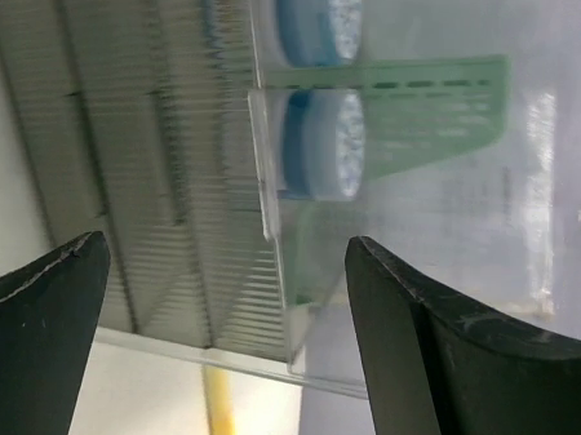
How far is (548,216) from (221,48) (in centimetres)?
43.2

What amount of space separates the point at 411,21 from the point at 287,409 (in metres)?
0.586

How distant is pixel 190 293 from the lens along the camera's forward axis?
0.281 m

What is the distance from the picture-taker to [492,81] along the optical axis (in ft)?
1.593

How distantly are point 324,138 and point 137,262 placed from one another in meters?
0.126

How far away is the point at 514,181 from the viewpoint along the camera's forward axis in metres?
0.536

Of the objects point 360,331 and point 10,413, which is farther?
point 360,331

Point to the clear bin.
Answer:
[164, 132]

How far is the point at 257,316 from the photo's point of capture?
10.88 inches

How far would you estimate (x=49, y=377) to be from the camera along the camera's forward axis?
10.5cm

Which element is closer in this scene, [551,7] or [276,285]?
[276,285]

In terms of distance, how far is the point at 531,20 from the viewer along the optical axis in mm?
512

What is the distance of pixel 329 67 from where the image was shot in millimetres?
268

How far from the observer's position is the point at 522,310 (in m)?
0.540

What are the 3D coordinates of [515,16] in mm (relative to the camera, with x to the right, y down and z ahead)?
(223, -200, 510)

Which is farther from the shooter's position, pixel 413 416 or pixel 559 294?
pixel 559 294

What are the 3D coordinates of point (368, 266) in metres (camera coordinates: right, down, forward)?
(0.019, 0.012, 0.126)

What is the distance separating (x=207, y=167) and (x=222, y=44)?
60 mm
